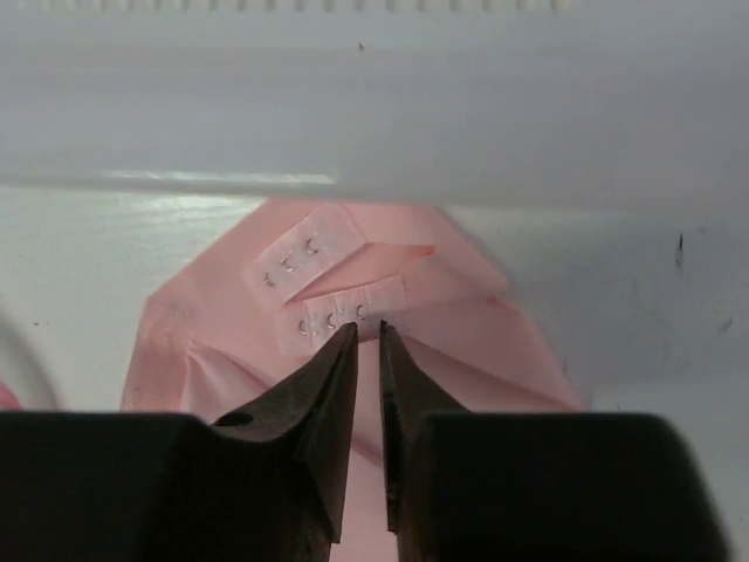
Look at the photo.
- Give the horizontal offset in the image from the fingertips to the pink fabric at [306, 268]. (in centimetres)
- It's 2.1 cm left.
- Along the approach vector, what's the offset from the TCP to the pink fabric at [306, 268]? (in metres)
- The pink fabric at [306, 268] is 0.020 m ahead.
